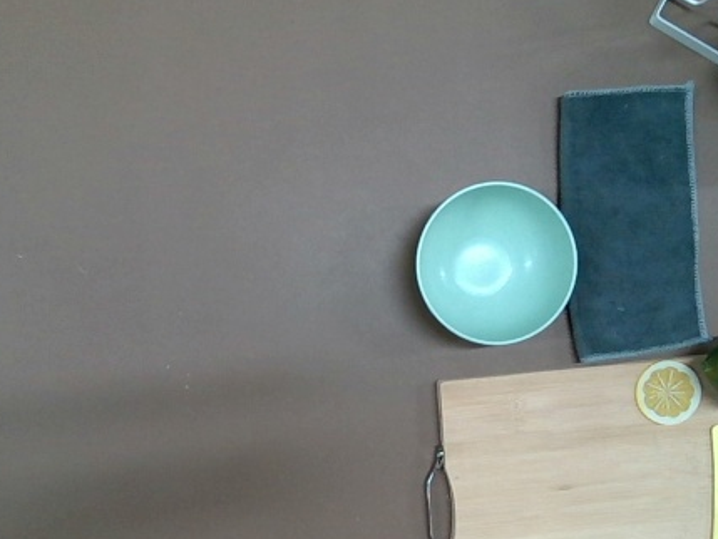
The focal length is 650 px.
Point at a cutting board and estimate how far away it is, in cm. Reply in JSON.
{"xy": [581, 491], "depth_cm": 58.0}
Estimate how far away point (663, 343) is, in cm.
58.5
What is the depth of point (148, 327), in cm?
57.8
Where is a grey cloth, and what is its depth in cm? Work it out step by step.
Position in the image: (626, 151)
Opposite edges: (622, 89), (638, 353)
Apparent size = sqrt((638 - 622)^2 + (353 - 89)^2) = 264 px
Physical size: about 23.6 cm
Depth = focal length * physical size / apparent size = 650 * 23.6 / 264 = 58.1 cm
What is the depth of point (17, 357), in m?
0.576
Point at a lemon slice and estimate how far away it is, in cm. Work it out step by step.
Position in the image: (666, 389)
Opposite edges: (636, 392), (700, 392)
Apparent size = 700 - 636 = 64 px
Physical size: about 5.8 cm
Depth = focal length * physical size / apparent size = 650 * 5.8 / 64 = 58.9 cm
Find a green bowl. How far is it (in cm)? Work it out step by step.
Position in the image: (496, 255)
Opposite edges: (497, 183), (497, 343)
Apparent size = 343 - 183 = 160 px
Physical size: about 13.4 cm
Depth = focal length * physical size / apparent size = 650 * 13.4 / 160 = 54.4 cm
